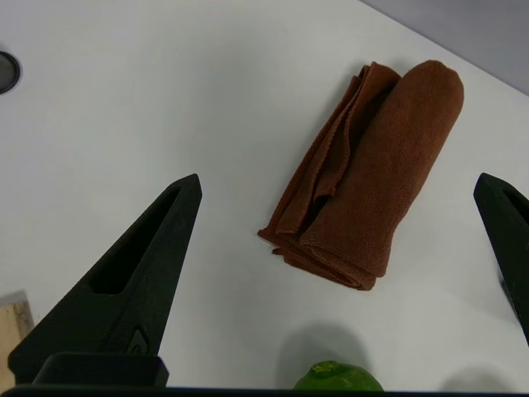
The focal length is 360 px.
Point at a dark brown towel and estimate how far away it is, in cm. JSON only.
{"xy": [360, 175], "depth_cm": 22.5}
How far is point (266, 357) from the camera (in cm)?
25.0
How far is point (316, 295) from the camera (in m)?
0.261
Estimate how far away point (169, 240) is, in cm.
9.3
